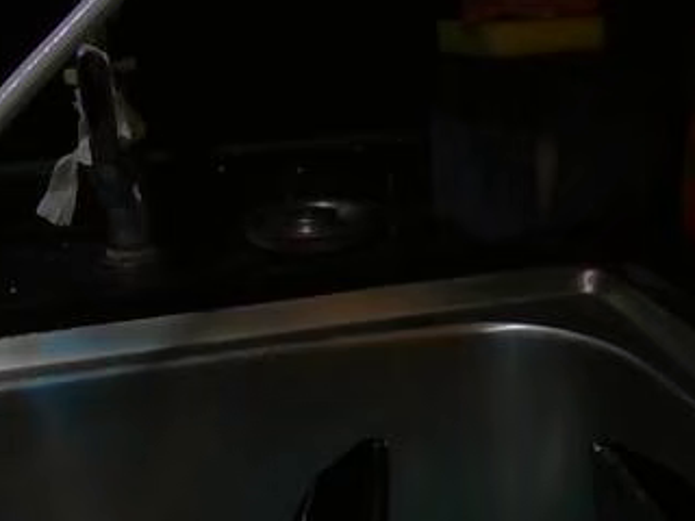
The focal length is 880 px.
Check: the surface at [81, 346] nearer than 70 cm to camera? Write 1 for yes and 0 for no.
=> 1
